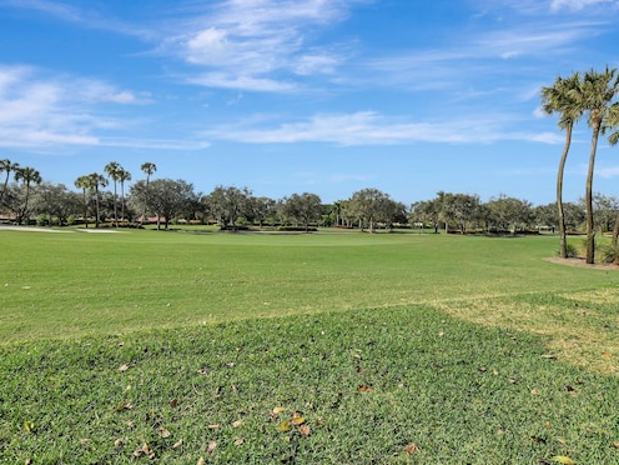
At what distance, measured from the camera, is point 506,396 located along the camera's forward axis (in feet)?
15.4

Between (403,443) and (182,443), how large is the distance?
190cm

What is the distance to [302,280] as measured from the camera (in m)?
16.5

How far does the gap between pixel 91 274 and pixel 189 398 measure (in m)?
13.3

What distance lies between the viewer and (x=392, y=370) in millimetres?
5364

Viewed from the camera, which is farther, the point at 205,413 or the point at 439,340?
the point at 439,340

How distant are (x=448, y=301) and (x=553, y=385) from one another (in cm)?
389

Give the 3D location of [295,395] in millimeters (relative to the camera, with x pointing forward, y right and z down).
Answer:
(4727, -144, 1690)

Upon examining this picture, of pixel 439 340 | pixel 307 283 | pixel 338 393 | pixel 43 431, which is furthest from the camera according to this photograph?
pixel 307 283

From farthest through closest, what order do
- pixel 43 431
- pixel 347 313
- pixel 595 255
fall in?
pixel 595 255
pixel 347 313
pixel 43 431

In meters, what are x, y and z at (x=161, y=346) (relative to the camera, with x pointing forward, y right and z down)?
(5.83, -1.87, 1.45)

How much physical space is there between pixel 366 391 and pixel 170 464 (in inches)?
82.3

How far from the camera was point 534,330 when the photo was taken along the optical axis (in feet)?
22.8

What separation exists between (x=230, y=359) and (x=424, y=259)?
2406 centimetres

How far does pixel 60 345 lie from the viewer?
5750 mm

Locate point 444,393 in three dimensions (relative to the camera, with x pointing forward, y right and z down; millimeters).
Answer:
(4791, 1440, 1703)

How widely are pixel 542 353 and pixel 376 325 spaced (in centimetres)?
231

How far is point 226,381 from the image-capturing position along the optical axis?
5.00 metres

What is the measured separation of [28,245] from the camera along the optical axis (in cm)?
2913

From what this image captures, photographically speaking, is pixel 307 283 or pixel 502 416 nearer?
pixel 502 416

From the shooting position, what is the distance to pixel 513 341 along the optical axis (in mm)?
6400

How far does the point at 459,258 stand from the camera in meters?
29.9

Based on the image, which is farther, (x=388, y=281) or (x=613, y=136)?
(x=613, y=136)
